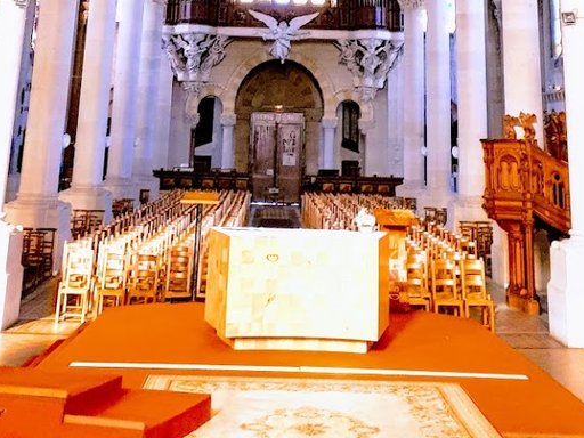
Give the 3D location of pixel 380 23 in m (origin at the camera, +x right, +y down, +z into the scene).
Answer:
(4.28, -9.45, 23.26)

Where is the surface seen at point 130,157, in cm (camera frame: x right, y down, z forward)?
(-536, -203, 1614)

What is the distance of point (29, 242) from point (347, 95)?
19.5 meters

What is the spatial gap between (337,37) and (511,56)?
54.9 ft

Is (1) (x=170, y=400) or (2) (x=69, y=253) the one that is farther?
(2) (x=69, y=253)

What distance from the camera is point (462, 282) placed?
5.35m

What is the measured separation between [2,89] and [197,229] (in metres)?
2.79

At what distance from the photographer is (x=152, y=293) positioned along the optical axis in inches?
225

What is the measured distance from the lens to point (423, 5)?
18.1 meters

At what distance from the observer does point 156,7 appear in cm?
1870

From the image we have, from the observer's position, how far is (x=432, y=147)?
1508 centimetres

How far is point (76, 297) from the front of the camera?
21.4 feet

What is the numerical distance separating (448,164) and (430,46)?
379 cm

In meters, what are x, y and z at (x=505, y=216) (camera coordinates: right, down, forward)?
(3.17, -0.04, 7.10)

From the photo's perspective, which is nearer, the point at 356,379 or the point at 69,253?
the point at 356,379

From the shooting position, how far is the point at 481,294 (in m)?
5.40

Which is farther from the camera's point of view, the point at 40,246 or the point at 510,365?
the point at 40,246

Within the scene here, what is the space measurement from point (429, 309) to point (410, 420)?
326cm

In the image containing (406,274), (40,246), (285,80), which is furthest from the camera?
(285,80)

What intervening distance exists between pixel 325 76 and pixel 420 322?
871 inches

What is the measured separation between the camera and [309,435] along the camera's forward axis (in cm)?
233

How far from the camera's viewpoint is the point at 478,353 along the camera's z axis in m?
3.66

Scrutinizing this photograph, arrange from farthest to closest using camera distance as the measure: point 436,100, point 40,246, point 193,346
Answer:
1. point 436,100
2. point 40,246
3. point 193,346
